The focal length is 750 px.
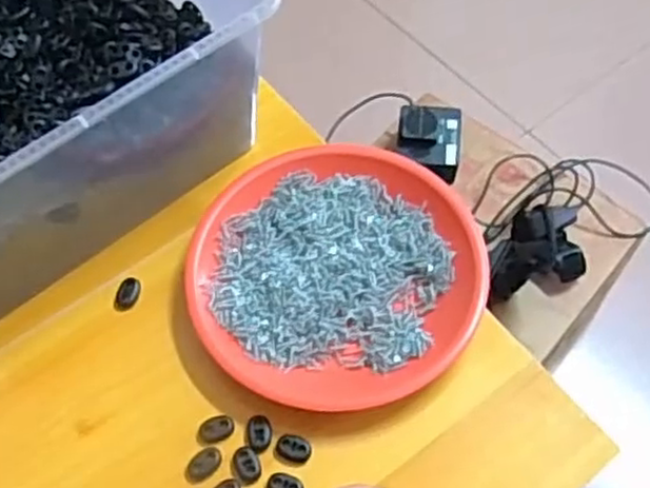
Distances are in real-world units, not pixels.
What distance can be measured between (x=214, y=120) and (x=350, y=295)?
0.161m

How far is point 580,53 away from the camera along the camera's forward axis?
4.287 feet

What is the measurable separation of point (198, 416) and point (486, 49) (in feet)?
3.620

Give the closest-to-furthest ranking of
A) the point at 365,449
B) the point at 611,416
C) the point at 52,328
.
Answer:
the point at 365,449, the point at 52,328, the point at 611,416

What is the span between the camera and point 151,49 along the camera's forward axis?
0.547m

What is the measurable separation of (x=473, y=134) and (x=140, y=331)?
0.558m

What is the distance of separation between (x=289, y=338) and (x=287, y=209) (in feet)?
0.328

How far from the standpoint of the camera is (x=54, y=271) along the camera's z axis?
0.544 metres

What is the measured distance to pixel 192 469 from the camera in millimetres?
459

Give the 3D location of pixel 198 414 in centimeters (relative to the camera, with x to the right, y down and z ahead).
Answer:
(-8.1, 10.9, 47.7)

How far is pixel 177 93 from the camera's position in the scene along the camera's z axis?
0.493 metres

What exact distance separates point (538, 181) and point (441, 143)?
0.120 m

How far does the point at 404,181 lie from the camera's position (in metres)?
0.540

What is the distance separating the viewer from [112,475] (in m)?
0.461

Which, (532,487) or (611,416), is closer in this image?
(532,487)

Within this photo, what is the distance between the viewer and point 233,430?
468 mm

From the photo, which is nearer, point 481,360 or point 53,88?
point 481,360

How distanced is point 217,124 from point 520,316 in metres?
0.416

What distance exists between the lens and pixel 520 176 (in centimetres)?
89.5

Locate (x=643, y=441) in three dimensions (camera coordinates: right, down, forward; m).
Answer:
(0.420, 0.260, 0.998)

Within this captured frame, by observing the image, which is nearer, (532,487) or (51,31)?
(532,487)

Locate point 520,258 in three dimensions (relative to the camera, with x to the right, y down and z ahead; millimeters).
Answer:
(196, 15, 759)

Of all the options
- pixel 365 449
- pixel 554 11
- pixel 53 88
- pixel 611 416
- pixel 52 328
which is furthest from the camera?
pixel 554 11
